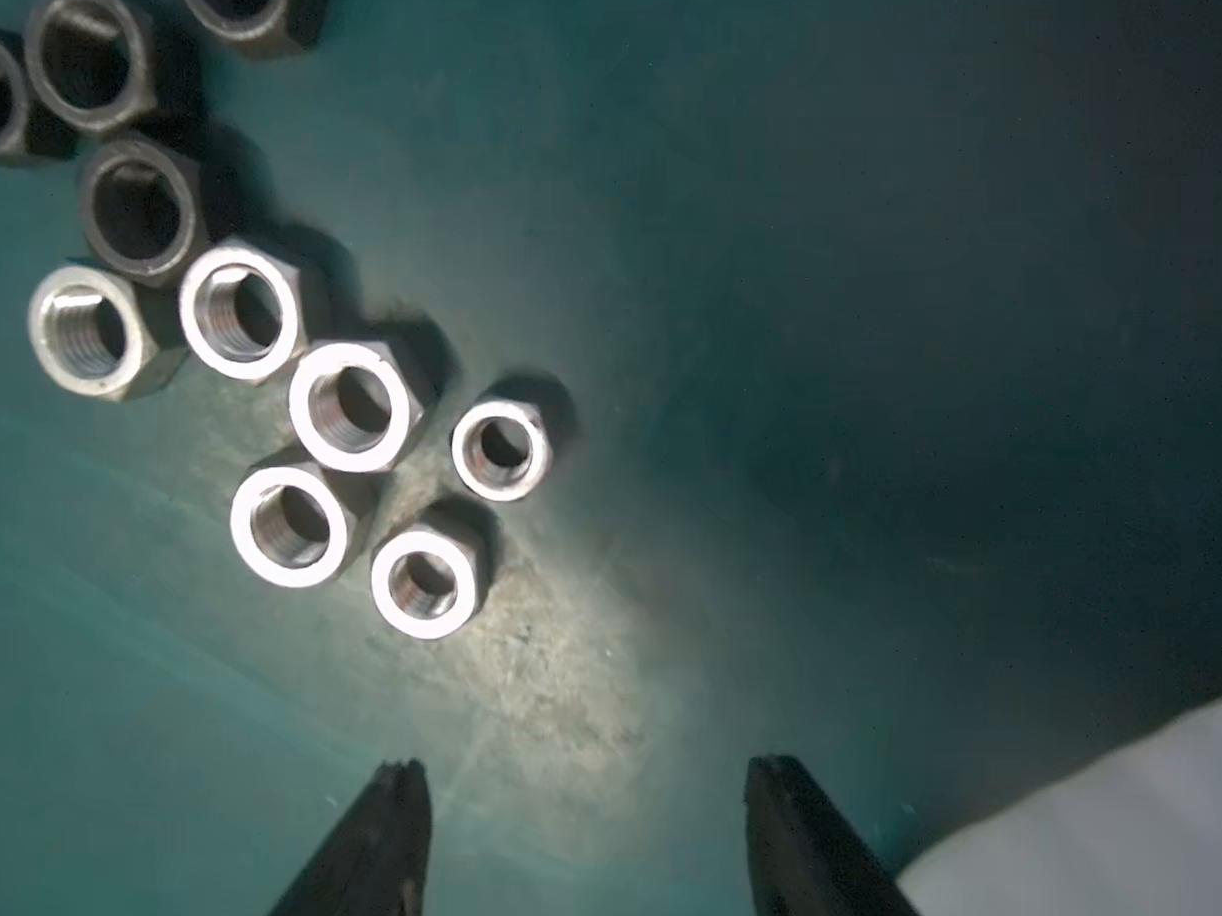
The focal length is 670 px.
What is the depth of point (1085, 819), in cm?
12.1
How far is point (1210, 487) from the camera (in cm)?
12.6
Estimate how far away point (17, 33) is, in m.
0.125
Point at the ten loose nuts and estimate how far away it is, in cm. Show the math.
Position in the image: (299, 402)
Edges: (289, 407), (422, 407)
Apparent size = 422 − 289 = 133 px
Real size ≈ 2.5 cm
Depth = focal length × real size / apparent size = 670 × 2.5 / 133 = 12.6 cm
